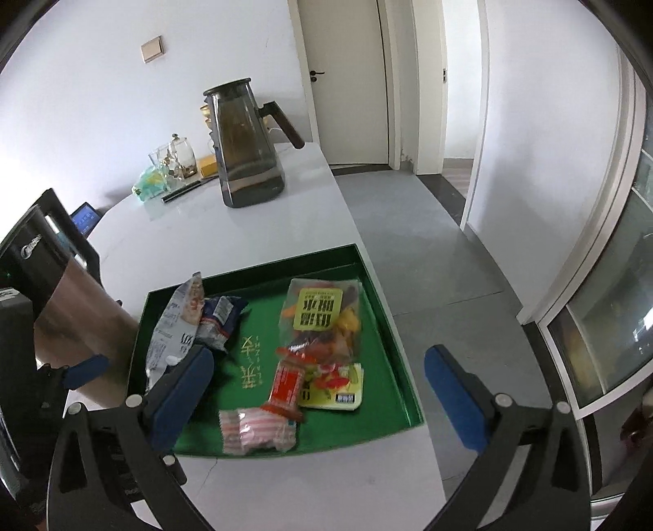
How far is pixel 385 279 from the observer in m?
1.296

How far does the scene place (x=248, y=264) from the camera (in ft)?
1.194

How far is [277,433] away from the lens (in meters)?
0.180

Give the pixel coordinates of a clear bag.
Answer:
(323, 319)

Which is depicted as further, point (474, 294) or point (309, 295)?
point (474, 294)

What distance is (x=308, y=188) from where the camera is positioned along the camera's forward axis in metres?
0.496

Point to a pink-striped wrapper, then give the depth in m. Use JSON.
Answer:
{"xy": [257, 431], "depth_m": 0.182}

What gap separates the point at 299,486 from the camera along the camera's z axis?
163mm

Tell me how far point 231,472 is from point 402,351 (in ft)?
0.660

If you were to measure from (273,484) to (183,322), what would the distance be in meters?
0.185

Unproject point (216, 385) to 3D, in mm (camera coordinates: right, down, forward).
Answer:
(-110, 120, 236)

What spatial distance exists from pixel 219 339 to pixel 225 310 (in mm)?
36

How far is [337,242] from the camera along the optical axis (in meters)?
0.371

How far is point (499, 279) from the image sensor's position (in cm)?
117.4

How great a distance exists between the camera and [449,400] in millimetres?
80

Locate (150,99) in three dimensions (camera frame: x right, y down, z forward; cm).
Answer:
(-60.4, -62.4, 57.8)

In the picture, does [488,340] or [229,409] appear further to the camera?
[488,340]

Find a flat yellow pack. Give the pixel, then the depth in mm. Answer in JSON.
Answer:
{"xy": [339, 388], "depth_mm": 196}

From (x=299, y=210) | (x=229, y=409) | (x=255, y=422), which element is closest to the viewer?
(x=255, y=422)

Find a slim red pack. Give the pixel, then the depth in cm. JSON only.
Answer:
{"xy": [288, 384], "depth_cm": 19.5}

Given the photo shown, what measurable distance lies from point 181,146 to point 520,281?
5.076 ft
